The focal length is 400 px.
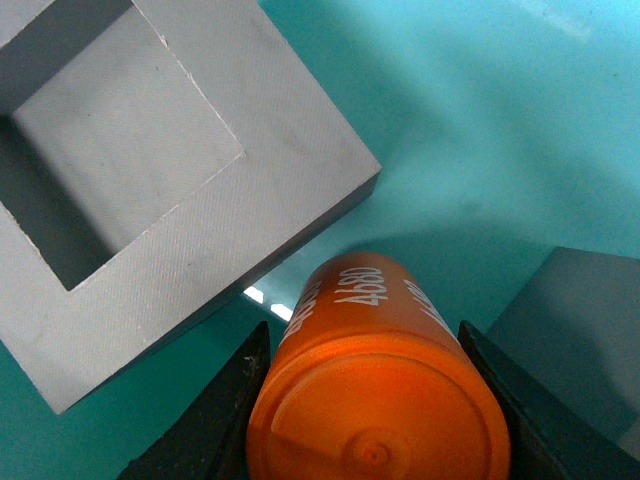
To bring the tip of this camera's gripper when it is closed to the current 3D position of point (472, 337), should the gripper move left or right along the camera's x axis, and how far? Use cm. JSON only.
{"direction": "right", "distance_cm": 2.7}

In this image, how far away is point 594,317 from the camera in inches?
4.07

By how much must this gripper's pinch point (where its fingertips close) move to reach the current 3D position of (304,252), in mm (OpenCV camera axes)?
(-14, -19, 61)

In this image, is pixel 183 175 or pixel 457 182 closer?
pixel 183 175

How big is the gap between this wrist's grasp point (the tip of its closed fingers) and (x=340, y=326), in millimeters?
29

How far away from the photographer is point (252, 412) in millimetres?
69

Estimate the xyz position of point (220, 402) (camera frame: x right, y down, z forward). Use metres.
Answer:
(-0.018, 0.028, 0.070)

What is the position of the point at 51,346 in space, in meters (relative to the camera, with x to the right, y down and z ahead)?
(-0.059, 0.022, 0.087)

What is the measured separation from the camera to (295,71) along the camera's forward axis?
0.257 feet

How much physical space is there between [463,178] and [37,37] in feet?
0.45

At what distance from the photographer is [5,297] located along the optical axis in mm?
87

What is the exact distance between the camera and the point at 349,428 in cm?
6.7

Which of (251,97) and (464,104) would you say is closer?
(251,97)

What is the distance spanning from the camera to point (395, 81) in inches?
6.00

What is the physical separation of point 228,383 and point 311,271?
9.0 cm

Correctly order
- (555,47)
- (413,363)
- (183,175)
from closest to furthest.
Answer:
(413,363)
(183,175)
(555,47)

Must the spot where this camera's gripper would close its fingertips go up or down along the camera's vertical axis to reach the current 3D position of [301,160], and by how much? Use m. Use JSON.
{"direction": "up", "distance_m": 0.039}

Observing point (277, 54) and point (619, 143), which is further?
point (619, 143)

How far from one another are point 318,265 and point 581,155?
0.11 m

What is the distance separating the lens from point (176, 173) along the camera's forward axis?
0.313ft

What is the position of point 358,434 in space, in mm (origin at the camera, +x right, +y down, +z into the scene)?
(6, 32, 67)

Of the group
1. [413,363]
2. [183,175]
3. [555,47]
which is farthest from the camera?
[555,47]

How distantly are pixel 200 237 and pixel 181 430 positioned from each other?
3.7cm

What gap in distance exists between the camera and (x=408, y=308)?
0.273 feet

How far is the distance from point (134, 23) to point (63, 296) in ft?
0.21

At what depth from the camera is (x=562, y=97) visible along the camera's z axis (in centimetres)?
14.7

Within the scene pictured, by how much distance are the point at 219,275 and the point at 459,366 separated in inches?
1.93
